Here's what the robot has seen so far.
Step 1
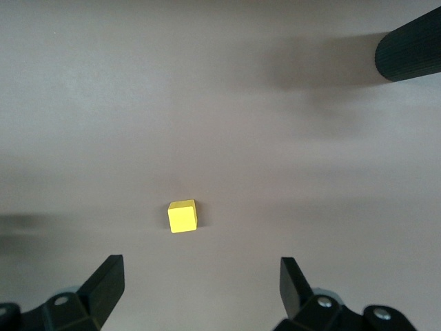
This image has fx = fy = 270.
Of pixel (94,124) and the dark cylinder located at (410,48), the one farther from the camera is pixel (94,124).
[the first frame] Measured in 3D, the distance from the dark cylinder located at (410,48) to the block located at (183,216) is 18.7 inches.
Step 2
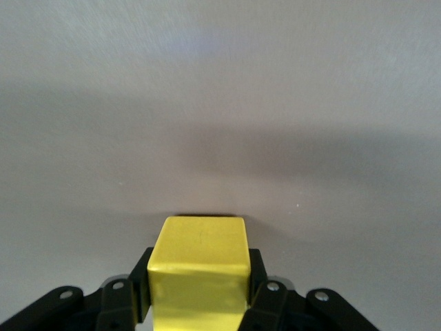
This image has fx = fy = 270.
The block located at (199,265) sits 5.1 inches from the camera.
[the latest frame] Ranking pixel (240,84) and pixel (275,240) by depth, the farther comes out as pixel (275,240).
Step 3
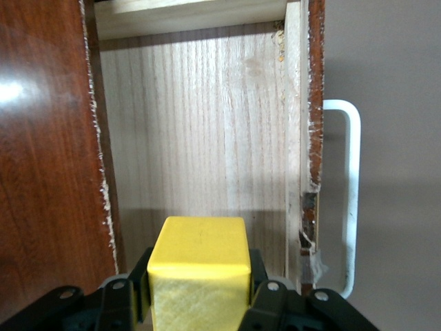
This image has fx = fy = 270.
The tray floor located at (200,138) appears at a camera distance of 10.0 inches.
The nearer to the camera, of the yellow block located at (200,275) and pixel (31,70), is the yellow block located at (200,275).
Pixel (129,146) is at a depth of 10.6 inches.
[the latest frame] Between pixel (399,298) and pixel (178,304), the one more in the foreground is pixel (178,304).
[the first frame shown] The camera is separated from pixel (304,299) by 4.4 inches.
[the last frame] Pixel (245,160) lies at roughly 9.8 inches from the camera.
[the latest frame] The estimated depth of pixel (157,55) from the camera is 9.7 inches.
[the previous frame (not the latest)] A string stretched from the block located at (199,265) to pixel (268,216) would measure 2.5 inches.
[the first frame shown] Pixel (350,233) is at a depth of 23.0 inches.
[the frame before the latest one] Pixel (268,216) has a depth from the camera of 7.0 inches.
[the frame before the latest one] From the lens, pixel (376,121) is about 6.1 inches away.
